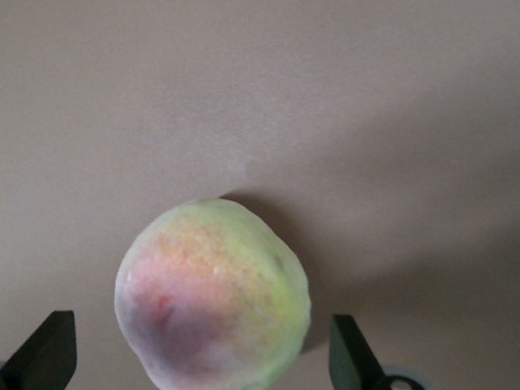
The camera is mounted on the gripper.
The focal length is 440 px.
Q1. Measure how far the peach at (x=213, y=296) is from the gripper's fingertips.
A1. 25mm

